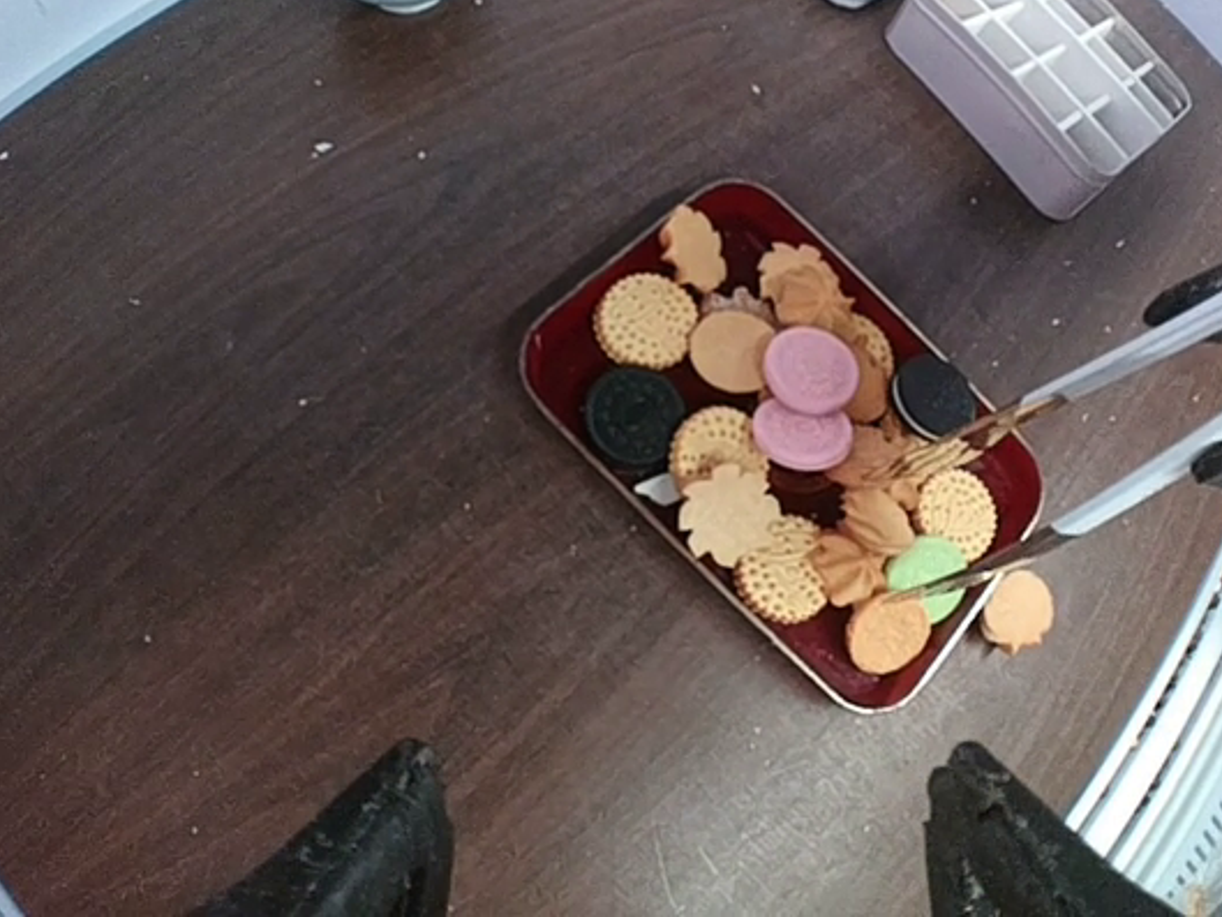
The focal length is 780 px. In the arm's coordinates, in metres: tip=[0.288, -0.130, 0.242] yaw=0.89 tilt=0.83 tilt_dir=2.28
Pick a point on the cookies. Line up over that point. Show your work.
Cookies: pixel (800, 433)
Where the gripper would land: (580, 715)
Gap right in the picture ≈ 0.088 m
Gap up in the picture ≈ 0.122 m
Picture right, in the arm's axes = (cos(yaw), sin(yaw)) = (cos(0.89), sin(0.89)) = (0.629, 0.777)
Picture up, in the arm's axes = (-sin(yaw), cos(yaw)) = (-0.777, 0.629)
Move = gap right · picture right + gap up · picture up = 0.088 · (0.629, 0.777) + 0.122 · (-0.777, 0.629) = (-0.039, 0.145) m
Goal = tip + move = (0.288, -0.130) + (-0.039, 0.145) = (0.249, 0.015) m
Distance to move = √((-0.039)² + 0.145²) = 0.150 m
Lined up before the move (within 0.02 m)? 0.150 ≥ 0.02, so no
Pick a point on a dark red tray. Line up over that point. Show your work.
Dark red tray: pixel (557, 329)
Where the gripper would land: (580, 715)
Gap right in the picture ≈ -0.018 m
Gap up in the picture ≈ 0.170 m
Picture right, in the arm's axes = (cos(yaw), sin(yaw)) = (cos(0.89), sin(0.89)) = (0.629, 0.777)
Picture up, in the arm's axes = (-sin(yaw), cos(yaw)) = (-0.777, 0.629)
Move = gap right · picture right + gap up · picture up = -0.018 · (0.629, 0.777) + 0.170 · (-0.777, 0.629) = (-0.143, 0.093) m
Goal = tip + move = (0.288, -0.130) + (-0.143, 0.093) = (0.145, -0.037) m
Distance to move = √((-0.143)² + 0.093²) = 0.171 m
Lined up before the move (within 0.02 m)? 0.171 ≥ 0.02, so no
